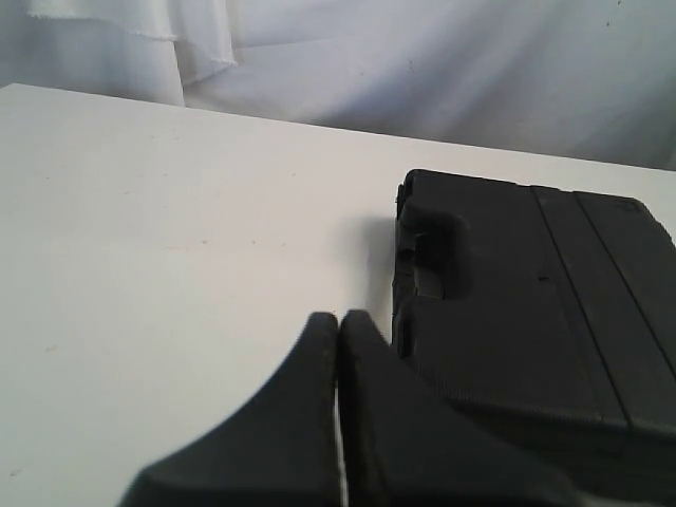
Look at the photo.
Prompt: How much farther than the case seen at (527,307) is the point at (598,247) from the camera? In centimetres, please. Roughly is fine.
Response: 7 centimeters

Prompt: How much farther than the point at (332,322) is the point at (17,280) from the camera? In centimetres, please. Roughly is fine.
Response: 28 centimeters

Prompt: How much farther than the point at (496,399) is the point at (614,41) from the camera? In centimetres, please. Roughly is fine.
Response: 51 centimeters

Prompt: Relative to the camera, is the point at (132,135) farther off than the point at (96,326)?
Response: yes

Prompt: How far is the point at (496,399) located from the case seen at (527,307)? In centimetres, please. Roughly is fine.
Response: 8 centimeters

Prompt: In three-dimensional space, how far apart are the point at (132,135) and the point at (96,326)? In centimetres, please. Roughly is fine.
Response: 32 centimeters

